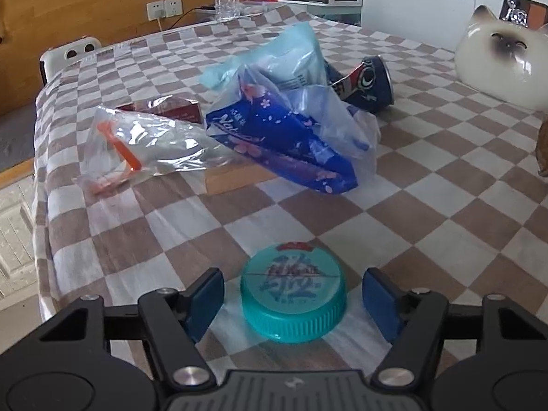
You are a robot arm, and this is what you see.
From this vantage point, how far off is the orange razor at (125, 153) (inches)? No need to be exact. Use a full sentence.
The orange razor at (125, 153) appears at a camera distance of 8 in.
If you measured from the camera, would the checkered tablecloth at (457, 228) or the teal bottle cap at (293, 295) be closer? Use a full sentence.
In the comparison between the checkered tablecloth at (457, 228) and the teal bottle cap at (293, 295), the closer to the camera is the teal bottle cap.
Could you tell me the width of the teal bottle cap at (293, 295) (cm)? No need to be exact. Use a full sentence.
A grasp on the teal bottle cap at (293, 295) requires a jaw opening of about 5 cm.
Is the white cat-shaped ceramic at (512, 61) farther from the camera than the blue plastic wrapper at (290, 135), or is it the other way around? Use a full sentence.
Between the white cat-shaped ceramic at (512, 61) and the blue plastic wrapper at (290, 135), the one lying at greater depth is the white cat-shaped ceramic.
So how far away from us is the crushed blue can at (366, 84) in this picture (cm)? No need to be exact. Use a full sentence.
The crushed blue can at (366, 84) appears at a camera distance of 31 cm.
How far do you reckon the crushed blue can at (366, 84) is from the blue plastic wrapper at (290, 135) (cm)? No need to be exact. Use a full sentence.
The actual distance between the crushed blue can at (366, 84) and the blue plastic wrapper at (290, 135) is close to 13 cm.
